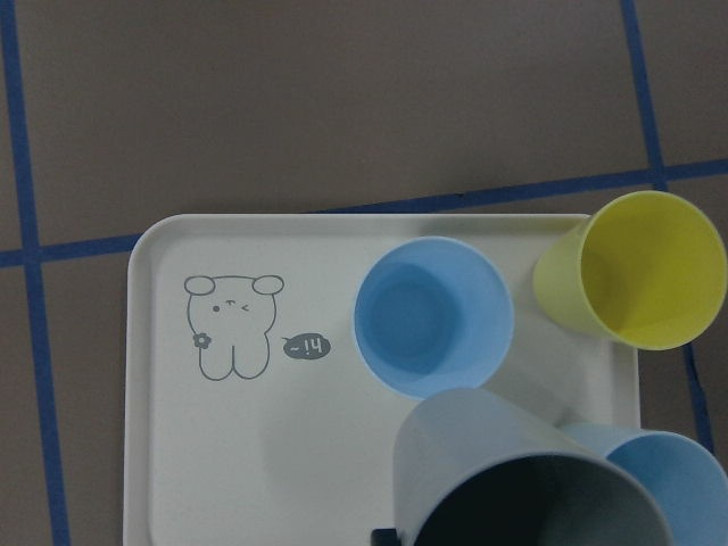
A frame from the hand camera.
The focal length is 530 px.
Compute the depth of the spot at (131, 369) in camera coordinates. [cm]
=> 30.9 centimetres.
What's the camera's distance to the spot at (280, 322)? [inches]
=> 12.7 inches.
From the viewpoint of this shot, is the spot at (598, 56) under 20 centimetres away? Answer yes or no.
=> No.
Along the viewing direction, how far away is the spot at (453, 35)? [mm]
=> 347 millimetres.
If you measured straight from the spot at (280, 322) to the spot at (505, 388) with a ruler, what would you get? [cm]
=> 14.4 centimetres.
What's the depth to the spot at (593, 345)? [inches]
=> 12.9 inches.
